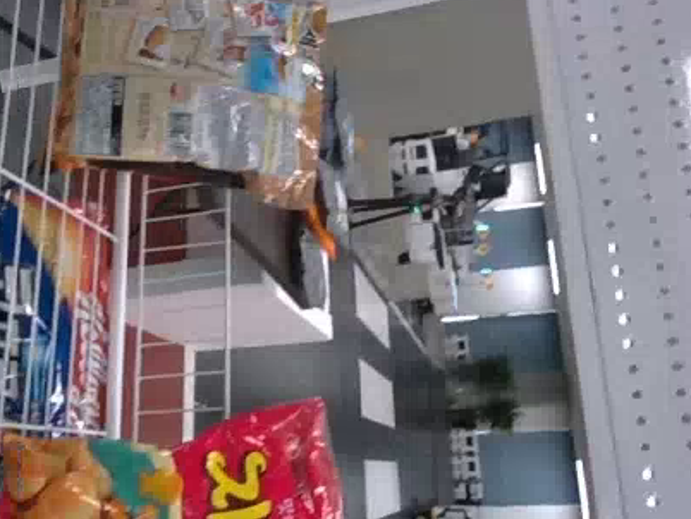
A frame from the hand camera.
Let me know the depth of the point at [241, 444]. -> 43.8 centimetres.
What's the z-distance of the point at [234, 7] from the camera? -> 51.8 centimetres.
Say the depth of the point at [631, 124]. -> 49.4 centimetres.
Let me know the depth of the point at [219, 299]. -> 205.8 centimetres.
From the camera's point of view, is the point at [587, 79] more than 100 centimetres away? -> Nope.
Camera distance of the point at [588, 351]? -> 45.5 centimetres.
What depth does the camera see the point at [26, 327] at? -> 47.6 centimetres.
